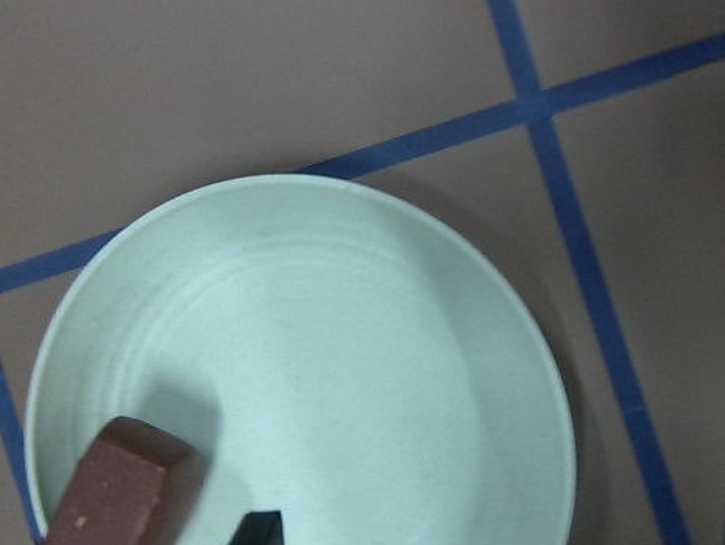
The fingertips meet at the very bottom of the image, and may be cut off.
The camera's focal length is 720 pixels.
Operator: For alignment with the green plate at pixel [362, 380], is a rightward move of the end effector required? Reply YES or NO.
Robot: NO
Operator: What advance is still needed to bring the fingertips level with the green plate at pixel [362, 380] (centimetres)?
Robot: 11.3
